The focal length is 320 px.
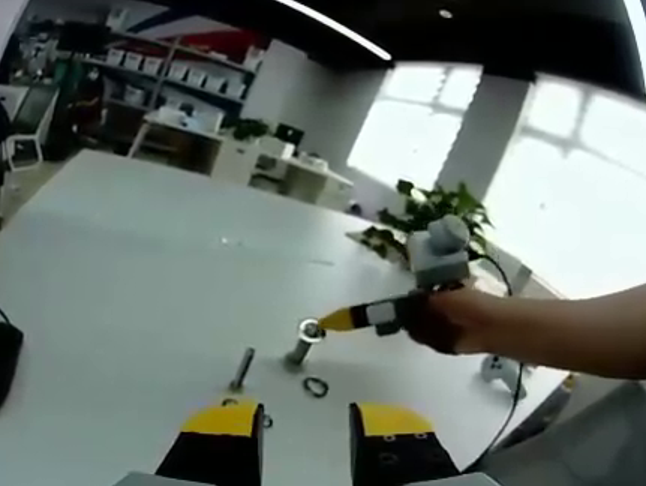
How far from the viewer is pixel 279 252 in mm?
742

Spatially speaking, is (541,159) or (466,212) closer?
(466,212)

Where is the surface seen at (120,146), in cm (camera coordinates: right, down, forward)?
(-314.2, -158.9, 409.4)

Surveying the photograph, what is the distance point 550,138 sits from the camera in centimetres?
221.9

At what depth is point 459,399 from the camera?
46.4 centimetres

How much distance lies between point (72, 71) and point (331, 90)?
14.760ft

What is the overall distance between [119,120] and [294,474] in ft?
19.391

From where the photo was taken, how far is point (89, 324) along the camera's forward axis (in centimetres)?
28.4

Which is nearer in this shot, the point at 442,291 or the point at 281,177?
the point at 442,291

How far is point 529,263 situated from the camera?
2.247m

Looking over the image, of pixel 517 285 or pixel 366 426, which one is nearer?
pixel 366 426

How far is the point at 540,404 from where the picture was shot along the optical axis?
55.4 centimetres

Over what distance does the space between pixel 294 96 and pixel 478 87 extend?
3714mm

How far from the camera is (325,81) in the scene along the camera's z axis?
5.756 meters

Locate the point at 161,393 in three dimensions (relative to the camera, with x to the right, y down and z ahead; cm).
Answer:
(-15.9, 14.8, 25.9)

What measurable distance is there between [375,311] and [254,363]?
6.44 inches

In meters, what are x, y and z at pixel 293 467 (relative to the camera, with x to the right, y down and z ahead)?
(-0.025, 0.212, 0.246)

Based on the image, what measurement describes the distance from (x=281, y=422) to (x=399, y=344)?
0.332 metres

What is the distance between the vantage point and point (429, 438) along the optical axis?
0.079 metres

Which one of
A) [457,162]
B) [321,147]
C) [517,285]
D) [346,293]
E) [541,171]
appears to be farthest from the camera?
[321,147]

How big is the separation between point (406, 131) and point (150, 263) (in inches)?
153.66

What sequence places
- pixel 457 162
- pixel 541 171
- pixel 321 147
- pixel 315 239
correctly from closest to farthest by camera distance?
pixel 315 239 → pixel 541 171 → pixel 457 162 → pixel 321 147

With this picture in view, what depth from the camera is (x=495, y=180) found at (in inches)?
105.13
